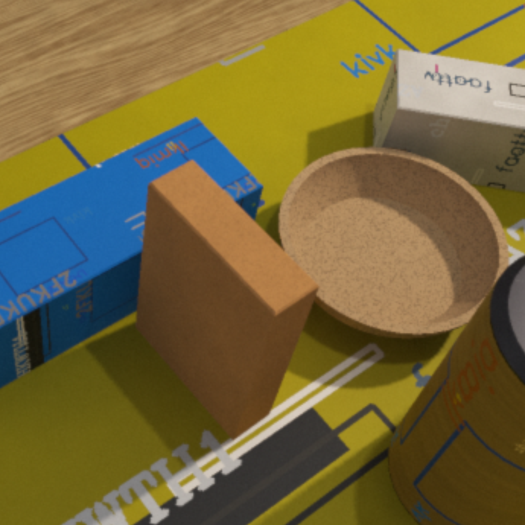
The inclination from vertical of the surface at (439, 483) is 0 deg.
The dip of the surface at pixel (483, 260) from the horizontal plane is 62 deg.
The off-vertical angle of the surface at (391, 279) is 90 deg.
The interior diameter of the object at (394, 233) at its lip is 9.9 cm.
